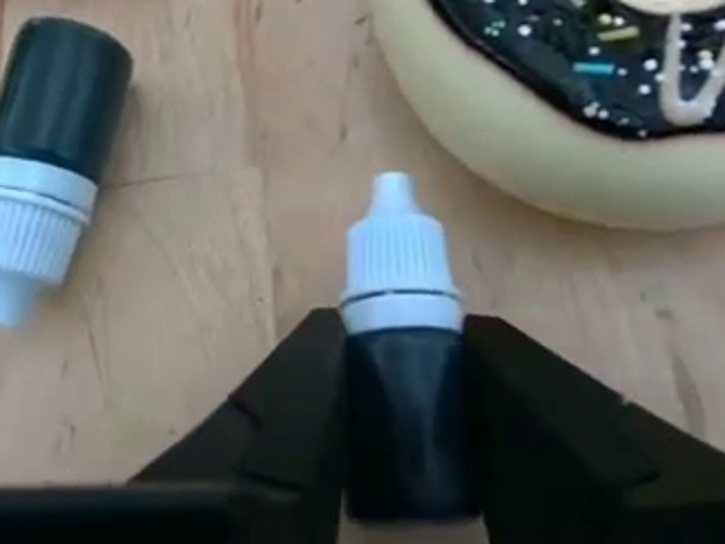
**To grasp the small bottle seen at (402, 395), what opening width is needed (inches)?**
0.6 inches

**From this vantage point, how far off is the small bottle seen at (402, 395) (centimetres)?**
9.0 centimetres

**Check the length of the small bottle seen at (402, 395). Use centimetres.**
4.8 centimetres

